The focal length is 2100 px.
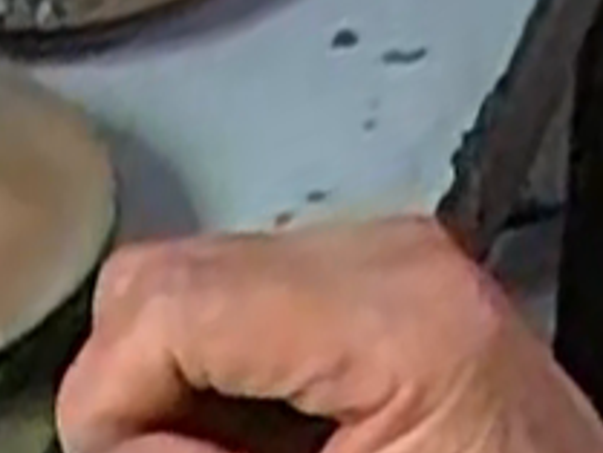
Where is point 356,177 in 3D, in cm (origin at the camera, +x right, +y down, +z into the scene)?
(1.2, -1.1, 46.4)

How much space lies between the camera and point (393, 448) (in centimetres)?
33.3

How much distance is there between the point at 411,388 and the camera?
0.327m

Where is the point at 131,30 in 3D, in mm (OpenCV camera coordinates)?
(-40, -46, 494)

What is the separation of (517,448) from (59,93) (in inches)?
7.11

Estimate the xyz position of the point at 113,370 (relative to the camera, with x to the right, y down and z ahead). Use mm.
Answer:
(-29, 22, 326)

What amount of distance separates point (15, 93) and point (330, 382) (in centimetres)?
17.1

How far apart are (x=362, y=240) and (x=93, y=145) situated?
0.123 metres

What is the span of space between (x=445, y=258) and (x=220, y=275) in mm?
35

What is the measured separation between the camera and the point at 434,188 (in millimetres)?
463

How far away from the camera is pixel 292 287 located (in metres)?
0.328

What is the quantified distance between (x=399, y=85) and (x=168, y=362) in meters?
0.173

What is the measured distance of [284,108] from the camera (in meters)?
0.483

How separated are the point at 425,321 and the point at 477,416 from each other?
19 mm

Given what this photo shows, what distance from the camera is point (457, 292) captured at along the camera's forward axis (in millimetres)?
327

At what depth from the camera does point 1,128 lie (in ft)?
1.518

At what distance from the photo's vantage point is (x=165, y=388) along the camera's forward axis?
0.327 meters

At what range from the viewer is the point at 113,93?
0.483 m
